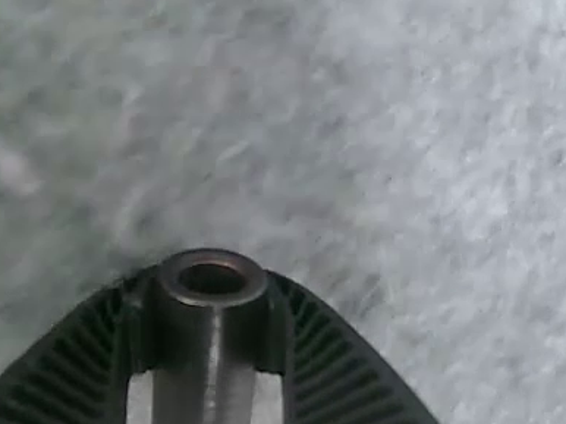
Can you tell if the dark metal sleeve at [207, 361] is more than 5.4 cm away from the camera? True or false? true
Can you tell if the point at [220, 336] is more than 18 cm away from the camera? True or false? false
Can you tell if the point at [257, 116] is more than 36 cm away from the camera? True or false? false
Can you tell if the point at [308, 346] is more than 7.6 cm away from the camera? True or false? true
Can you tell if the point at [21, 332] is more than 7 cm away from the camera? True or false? true
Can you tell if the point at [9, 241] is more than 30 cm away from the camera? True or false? false
